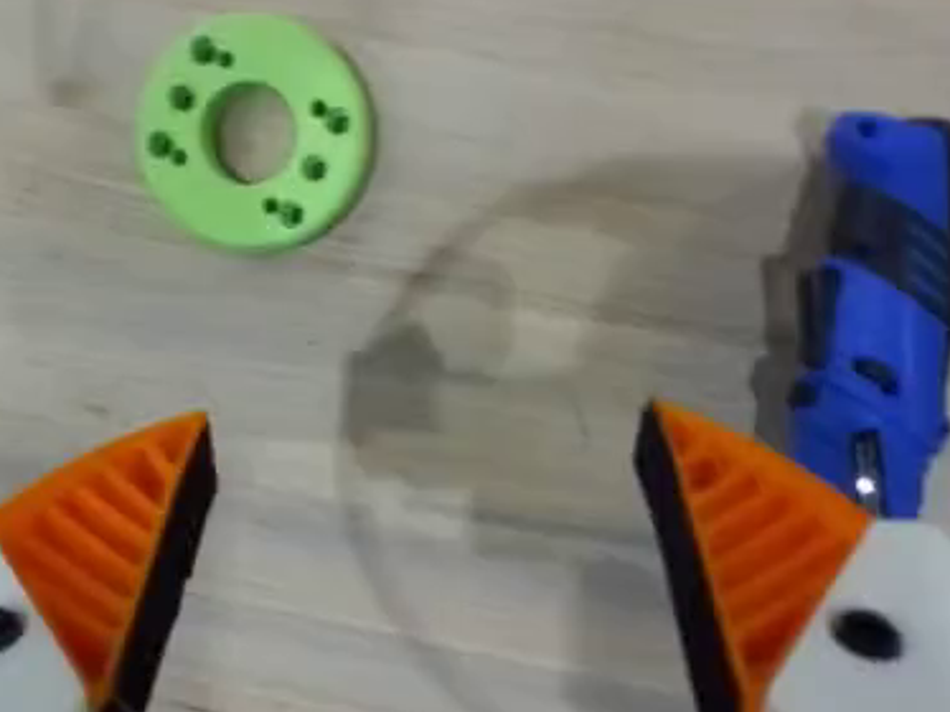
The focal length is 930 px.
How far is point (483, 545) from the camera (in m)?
0.38
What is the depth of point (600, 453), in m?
0.37
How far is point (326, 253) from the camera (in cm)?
37.3
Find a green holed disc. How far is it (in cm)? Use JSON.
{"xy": [245, 49], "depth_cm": 34.6}
